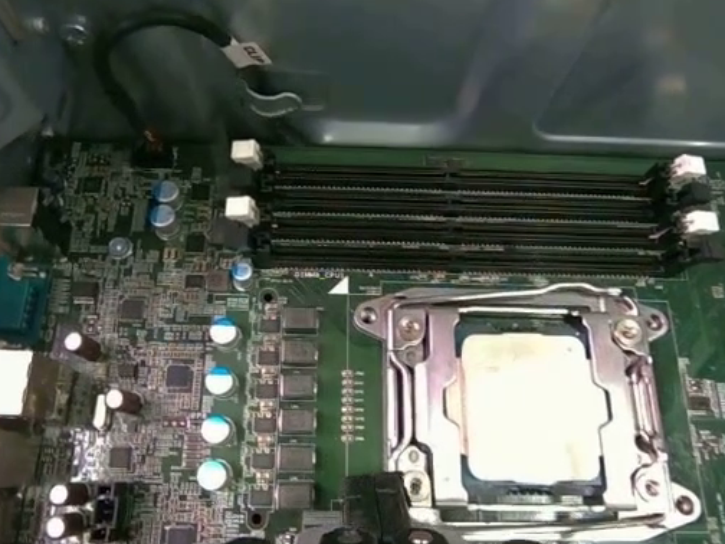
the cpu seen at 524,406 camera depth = 172 millimeters.
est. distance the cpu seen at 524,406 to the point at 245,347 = 87 millimeters.
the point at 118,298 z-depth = 181 millimeters.
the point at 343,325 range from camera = 184 millimeters.
